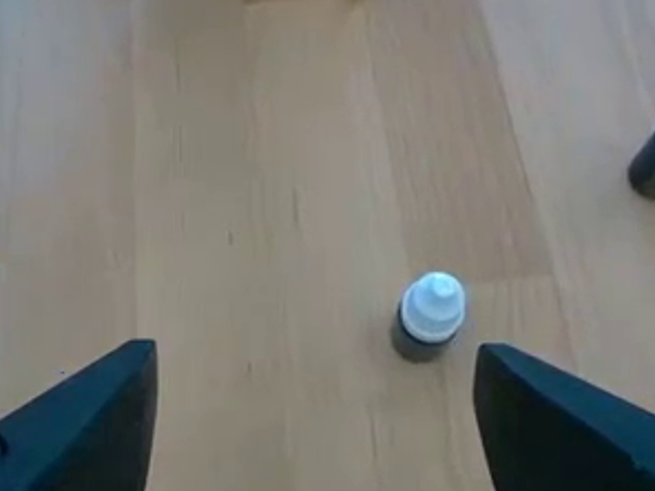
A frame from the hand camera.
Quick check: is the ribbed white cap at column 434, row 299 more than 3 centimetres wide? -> No.
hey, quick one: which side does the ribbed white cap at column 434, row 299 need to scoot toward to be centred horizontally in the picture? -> Left.
